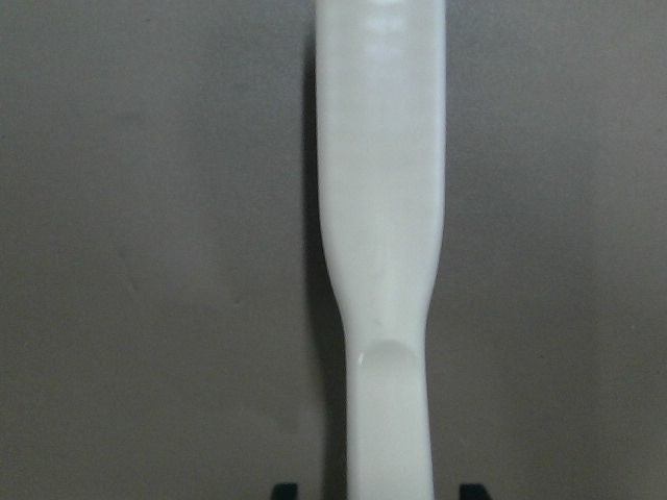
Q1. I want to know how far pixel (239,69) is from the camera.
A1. 205 mm

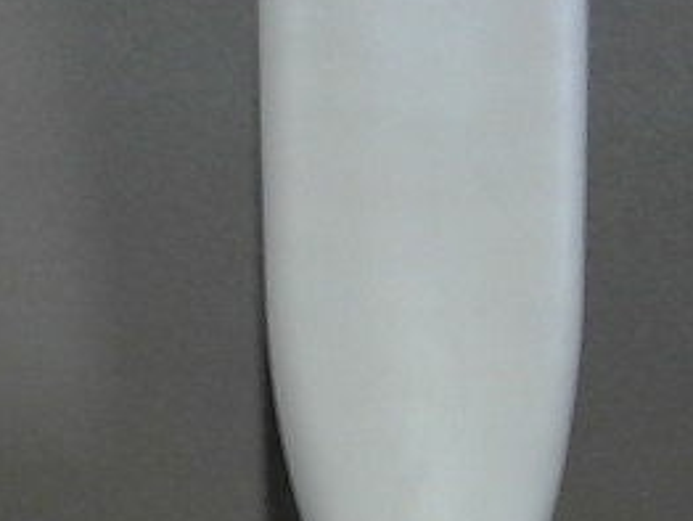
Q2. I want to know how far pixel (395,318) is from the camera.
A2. 158 mm

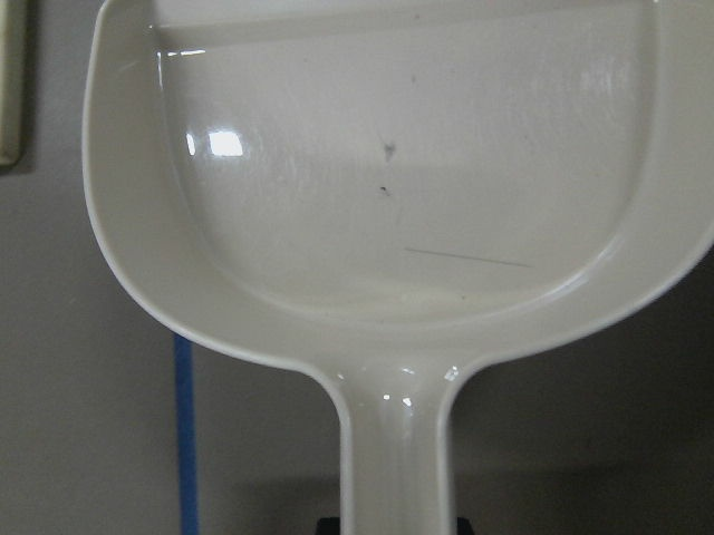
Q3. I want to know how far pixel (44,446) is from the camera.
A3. 284 mm

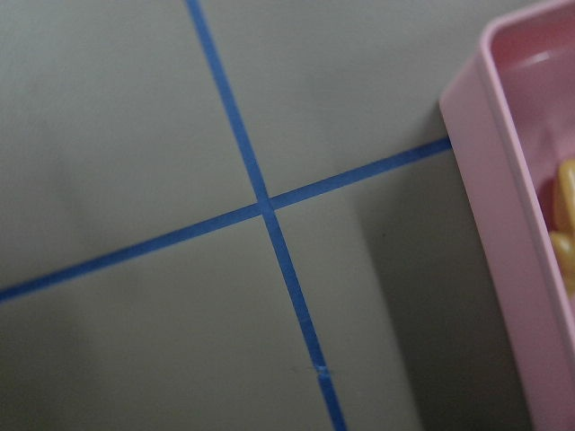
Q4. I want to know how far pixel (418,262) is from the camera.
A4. 318 mm

